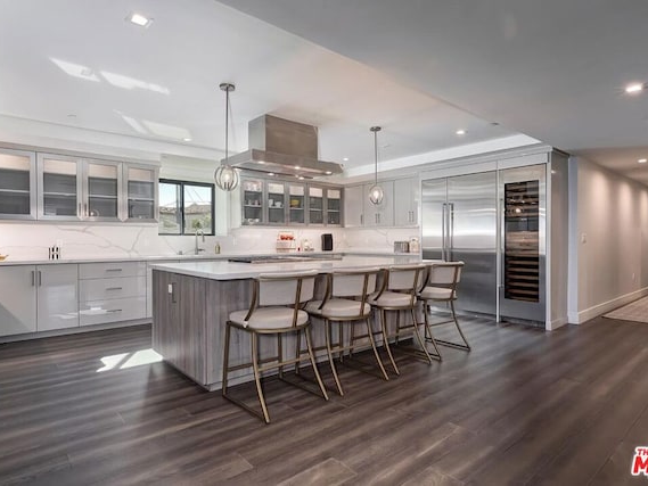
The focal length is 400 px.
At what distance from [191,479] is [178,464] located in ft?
0.55

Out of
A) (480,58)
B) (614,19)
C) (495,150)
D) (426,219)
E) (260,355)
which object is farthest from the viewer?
(426,219)

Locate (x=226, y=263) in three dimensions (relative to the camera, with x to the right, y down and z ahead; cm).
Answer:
(-94, 20, 381)

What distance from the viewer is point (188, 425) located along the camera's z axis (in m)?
2.44

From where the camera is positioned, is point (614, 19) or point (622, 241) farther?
point (622, 241)

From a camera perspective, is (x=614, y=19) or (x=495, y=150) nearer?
(x=614, y=19)

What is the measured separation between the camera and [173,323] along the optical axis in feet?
11.4

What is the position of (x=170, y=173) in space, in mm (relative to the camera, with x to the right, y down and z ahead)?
(-2497, -1129, 6411)

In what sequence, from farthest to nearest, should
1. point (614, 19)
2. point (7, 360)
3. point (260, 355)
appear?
point (7, 360)
point (260, 355)
point (614, 19)

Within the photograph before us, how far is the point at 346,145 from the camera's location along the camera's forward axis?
567 cm

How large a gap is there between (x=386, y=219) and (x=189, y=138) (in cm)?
379

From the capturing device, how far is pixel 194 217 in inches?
263

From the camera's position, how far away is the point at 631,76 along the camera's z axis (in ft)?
9.21

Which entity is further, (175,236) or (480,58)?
(175,236)

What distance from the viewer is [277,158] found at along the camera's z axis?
3.93 m

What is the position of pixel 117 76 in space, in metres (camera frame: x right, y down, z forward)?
(-1.74, -1.40, 3.33)

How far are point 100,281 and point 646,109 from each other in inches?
241

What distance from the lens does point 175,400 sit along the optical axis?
2.82 m

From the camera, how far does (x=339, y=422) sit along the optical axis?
246cm

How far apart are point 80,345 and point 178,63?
10.5 feet

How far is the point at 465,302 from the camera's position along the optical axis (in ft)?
19.3

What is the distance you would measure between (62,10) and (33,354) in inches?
130

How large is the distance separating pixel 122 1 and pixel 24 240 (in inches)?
159
